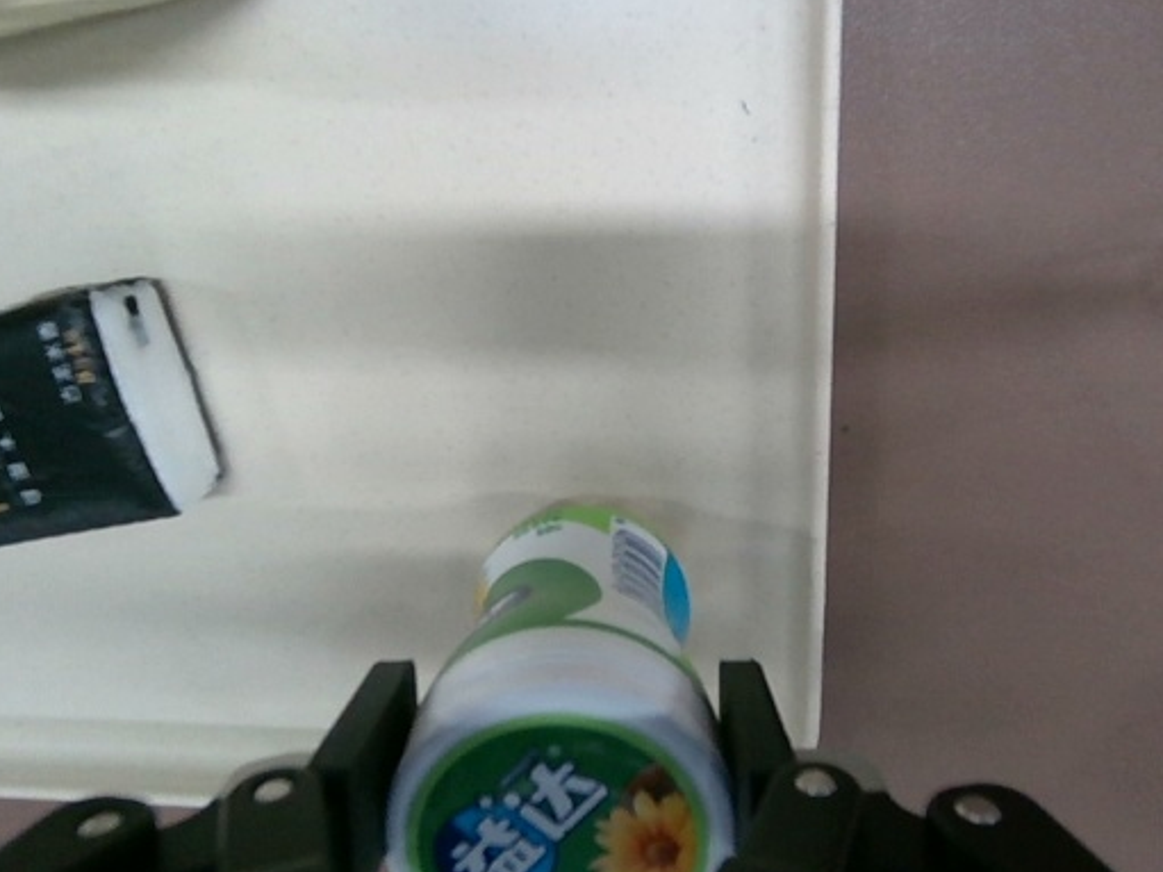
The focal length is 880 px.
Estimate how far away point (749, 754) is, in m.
0.114
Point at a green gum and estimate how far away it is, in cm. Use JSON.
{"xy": [565, 741], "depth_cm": 12.7}
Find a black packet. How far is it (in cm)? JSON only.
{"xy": [48, 417], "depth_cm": 19.5}
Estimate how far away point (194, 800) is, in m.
0.259
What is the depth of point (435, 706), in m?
0.131
